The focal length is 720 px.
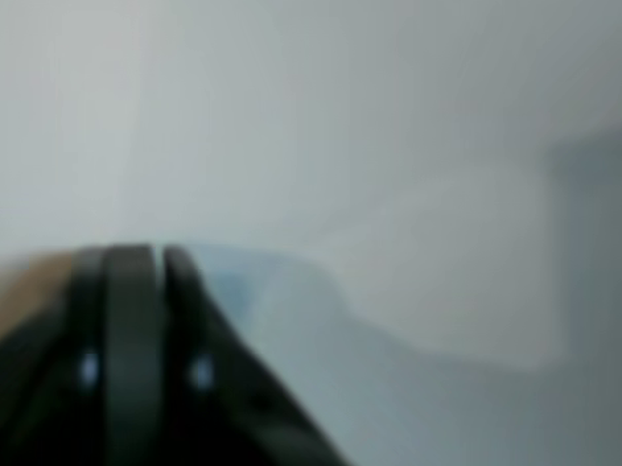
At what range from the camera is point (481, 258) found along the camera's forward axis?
5.44 inches

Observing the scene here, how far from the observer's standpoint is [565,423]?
0.463ft

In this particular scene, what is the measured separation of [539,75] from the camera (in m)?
0.133

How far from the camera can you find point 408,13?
0.436 ft

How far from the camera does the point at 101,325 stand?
0.096m

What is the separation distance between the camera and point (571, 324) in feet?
0.453

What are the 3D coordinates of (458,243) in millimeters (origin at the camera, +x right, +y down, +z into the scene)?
(25, 3, 138)

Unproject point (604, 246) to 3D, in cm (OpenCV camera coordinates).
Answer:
(4.7, 0.3, 13.6)

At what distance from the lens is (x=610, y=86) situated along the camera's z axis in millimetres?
132

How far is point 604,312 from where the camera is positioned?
0.137 m

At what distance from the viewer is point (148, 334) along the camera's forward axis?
0.311 feet

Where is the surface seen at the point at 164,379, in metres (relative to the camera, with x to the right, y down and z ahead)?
(-0.020, 0.020, 0.094)
